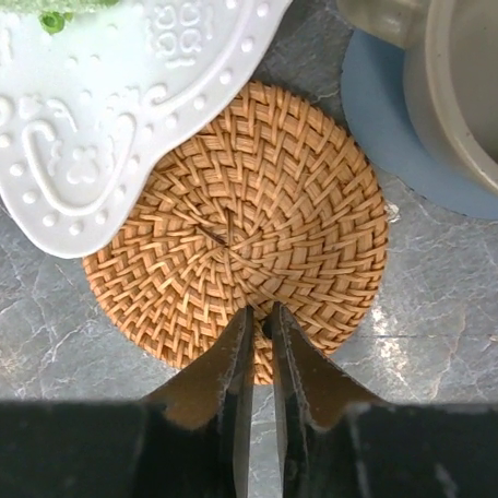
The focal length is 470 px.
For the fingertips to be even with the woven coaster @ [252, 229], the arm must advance 2 cm.
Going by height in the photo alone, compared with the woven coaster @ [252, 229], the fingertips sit lower.
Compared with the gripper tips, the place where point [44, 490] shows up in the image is lower.
